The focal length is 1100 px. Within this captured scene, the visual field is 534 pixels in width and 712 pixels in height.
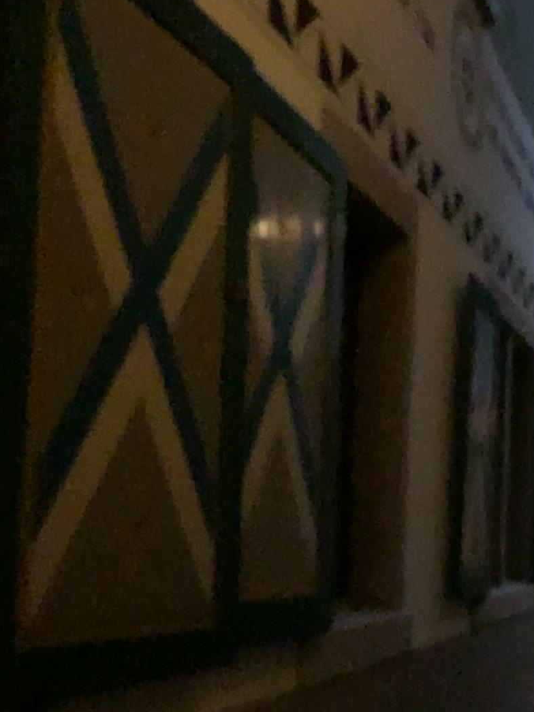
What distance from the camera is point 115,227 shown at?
2214 mm

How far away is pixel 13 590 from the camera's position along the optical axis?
6.15 ft

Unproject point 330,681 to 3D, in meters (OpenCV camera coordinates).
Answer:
(0.21, 1.07, 3.56)

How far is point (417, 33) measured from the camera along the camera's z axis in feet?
16.1

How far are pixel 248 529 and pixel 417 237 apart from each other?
2202 mm

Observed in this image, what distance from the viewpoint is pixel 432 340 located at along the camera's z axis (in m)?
4.79

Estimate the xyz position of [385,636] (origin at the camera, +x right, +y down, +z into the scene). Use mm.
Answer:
(461, 1079, 4182)

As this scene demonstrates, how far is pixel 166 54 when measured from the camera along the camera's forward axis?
7.96 feet

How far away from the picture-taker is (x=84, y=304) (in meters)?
2.12

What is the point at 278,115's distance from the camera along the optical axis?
313 cm

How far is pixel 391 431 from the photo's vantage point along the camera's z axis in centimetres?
436

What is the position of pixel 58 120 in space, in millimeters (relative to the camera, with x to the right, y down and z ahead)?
(-388, -438, 2082)

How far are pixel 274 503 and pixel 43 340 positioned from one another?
3.71ft

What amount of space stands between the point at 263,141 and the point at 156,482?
1.09 meters

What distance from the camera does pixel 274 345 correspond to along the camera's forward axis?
302cm
